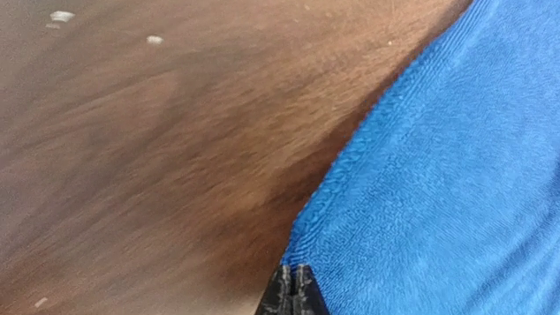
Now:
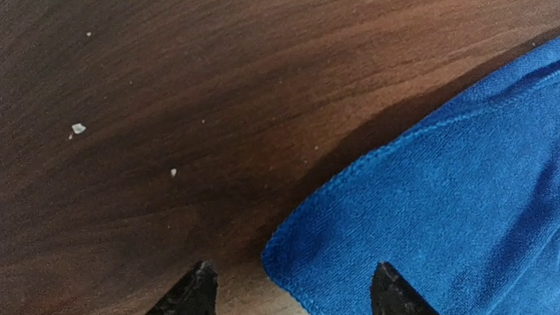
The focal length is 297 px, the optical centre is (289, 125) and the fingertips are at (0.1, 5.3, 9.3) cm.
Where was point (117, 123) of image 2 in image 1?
[100, 2]
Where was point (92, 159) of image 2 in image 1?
[70, 42]
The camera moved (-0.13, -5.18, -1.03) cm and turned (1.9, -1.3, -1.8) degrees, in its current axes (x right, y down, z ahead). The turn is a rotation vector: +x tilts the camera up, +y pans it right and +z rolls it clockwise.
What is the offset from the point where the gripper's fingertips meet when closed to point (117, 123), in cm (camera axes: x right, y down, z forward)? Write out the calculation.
In image 1: (100, 2)
Lens distortion: too large to triangulate
Estimated depth: about 12.0 cm
Right of the camera: about -7.8 cm
Down from the camera: about -0.1 cm
From the fingertips = (right, down, depth) - fingertips = (-7.8, -0.1, 12.0) - (0.1, 5.3, 9.3) = (-7.9, -5.4, 2.7) cm
Would the fingertips close on that exact spot? no
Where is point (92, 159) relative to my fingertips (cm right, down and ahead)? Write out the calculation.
In image 1: (70, 42)
Lens distortion: too large to triangulate
Estimated depth: about 11.8 cm
Right of the camera: about -9.2 cm
Down from the camera: about 1.6 cm
From the fingertips = (right, down, depth) - fingertips = (-9.2, 1.6, 11.8) - (0.1, 5.3, 9.3) = (-9.3, -3.7, 2.5) cm
Would the fingertips close on that exact spot? no
